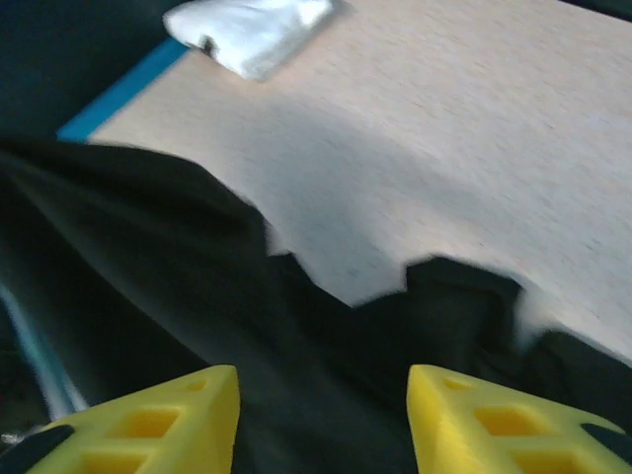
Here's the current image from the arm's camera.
Operator: Between the spot at (424, 187) and the spot at (247, 104), which is further from where the shot was taken?
A: the spot at (247, 104) B: the spot at (424, 187)
Robot: A
Operator: From the camera, how far is the spot at (422, 65)?
A: 476 mm B: 237 mm
Robot: A
Operator: Find the distance between the spot at (356, 189) and the camera.
A: 426 mm B: 262 mm C: 690 mm
Robot: A
